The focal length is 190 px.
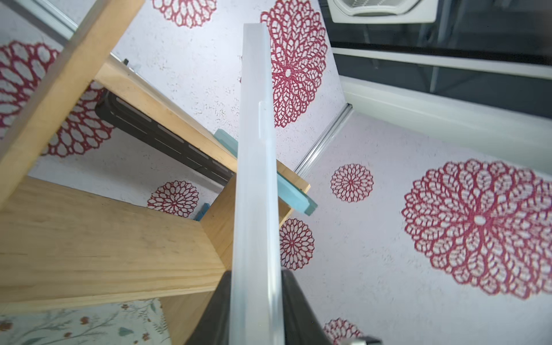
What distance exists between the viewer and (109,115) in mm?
356

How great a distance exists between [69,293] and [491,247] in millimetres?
959

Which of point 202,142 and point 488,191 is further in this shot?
point 488,191

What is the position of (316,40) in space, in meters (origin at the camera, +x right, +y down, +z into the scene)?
(0.179, -0.405, 0.640)

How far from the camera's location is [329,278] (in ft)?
2.466

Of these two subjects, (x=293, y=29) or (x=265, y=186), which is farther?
(x=293, y=29)

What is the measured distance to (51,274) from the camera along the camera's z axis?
201 millimetres

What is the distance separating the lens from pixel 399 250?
2.212 ft

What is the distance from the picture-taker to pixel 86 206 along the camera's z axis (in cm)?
29.7

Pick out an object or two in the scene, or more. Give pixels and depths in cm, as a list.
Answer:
- frosted white pencil case [256,193]: 8.3 cm

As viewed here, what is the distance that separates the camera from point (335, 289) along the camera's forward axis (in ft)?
2.397

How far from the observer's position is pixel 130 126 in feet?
1.252

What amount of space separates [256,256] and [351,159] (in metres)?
0.891

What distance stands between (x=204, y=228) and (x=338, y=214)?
56.6 centimetres

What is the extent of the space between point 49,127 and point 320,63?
29.47 inches

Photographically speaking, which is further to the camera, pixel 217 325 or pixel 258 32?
pixel 258 32

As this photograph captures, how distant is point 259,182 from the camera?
85 mm

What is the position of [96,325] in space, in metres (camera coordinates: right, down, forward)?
(-0.327, 0.287, 0.379)
